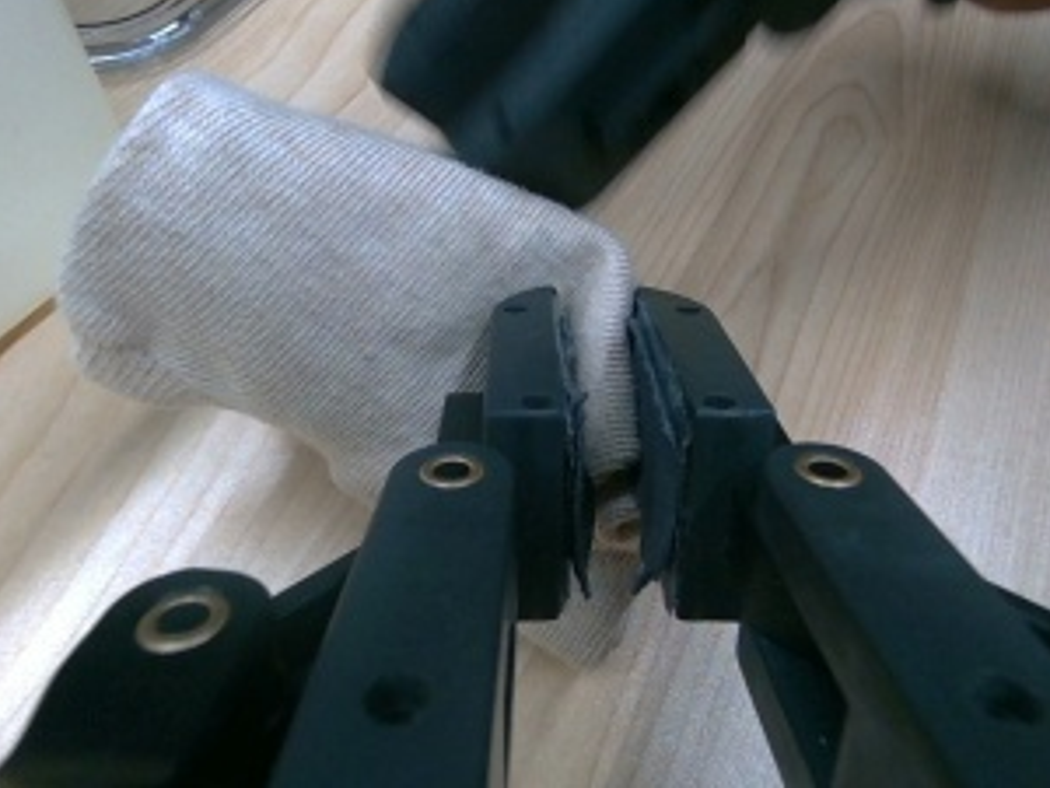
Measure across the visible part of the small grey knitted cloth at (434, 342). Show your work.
True size: about 6.4 cm
Endpoints: (89, 195), (633, 428)
Size in the image = sqrt((633 - 89)^2 + (428 - 195)^2) = 592 px
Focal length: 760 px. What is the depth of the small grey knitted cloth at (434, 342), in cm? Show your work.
Distance = focal length * true size / size in the image = 760 * 6.4 / 592 = 8.2 cm
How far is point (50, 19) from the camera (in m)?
0.125
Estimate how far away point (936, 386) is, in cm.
14.3
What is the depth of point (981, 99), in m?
0.190
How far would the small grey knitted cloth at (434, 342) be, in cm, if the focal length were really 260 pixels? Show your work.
Distance = focal length * true size / size in the image = 260 * 6.4 / 592 = 2.8 cm
